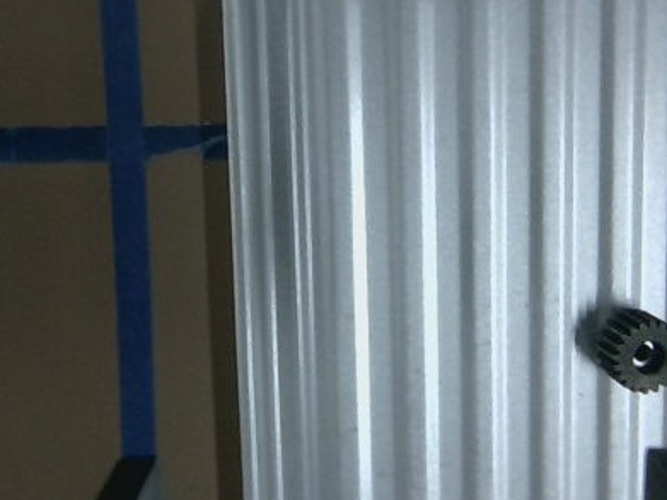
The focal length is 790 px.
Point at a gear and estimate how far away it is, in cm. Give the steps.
Location: (637, 347)
Edges: (622, 383), (655, 317)
Size in pixels = √((655 - 622)² + (383 - 317)²) = 74 px
Actual size ≈ 2.0 cm
Depth = focal length · actual size / size in pixels = 790 · 2.0 / 74 = 21.4 cm
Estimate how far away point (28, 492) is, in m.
0.230
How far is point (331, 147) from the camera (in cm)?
22.1
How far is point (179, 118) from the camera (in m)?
0.220
